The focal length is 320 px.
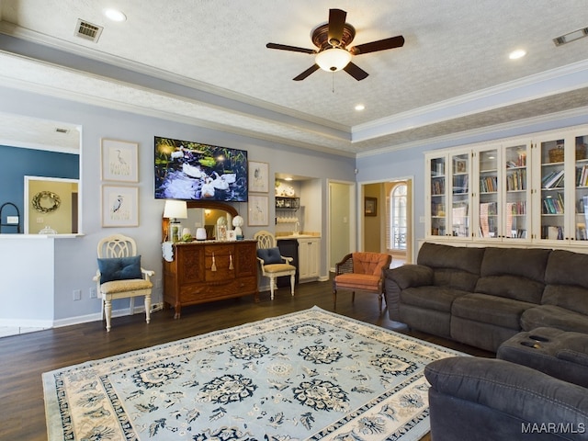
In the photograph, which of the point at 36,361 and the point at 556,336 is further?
the point at 36,361

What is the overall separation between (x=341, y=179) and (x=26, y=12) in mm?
5480

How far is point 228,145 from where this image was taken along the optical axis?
5.24 metres

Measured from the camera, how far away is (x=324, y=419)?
2012 mm

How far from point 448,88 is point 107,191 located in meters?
4.72

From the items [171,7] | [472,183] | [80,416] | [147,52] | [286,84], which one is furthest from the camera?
[472,183]

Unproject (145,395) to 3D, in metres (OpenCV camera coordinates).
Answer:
(-1.06, 1.25, 2.28)

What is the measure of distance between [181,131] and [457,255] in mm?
4187

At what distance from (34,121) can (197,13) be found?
9.14ft

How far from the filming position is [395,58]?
11.3 ft

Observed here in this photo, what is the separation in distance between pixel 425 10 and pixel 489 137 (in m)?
3.31

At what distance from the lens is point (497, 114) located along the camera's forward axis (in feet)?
14.7

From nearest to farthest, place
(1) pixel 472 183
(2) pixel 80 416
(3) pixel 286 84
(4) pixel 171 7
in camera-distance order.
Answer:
(2) pixel 80 416, (4) pixel 171 7, (3) pixel 286 84, (1) pixel 472 183

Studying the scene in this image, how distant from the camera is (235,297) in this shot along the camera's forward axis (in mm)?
4828

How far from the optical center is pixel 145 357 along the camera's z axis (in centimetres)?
290

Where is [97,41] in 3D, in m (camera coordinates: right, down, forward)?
(-1.91, -1.74, 3.10)

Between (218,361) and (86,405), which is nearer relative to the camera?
(86,405)

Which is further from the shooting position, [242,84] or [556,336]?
[242,84]

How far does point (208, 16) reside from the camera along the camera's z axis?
2.71m

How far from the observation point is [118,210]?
13.9ft

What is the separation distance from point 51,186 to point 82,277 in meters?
3.93

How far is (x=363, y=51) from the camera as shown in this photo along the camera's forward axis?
2.75 m

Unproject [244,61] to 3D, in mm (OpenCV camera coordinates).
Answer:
(-536, -1738, 3473)
